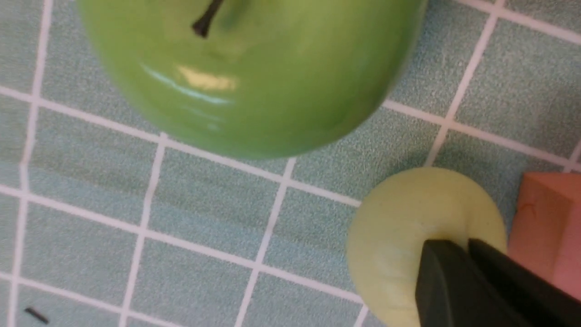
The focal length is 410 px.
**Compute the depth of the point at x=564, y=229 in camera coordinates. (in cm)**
12.2 cm.

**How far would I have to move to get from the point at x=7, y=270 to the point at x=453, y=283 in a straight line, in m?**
0.168 m.

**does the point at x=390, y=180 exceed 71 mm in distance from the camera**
Yes.

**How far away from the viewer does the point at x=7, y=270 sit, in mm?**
166 mm.

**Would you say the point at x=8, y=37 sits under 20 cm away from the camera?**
Yes.

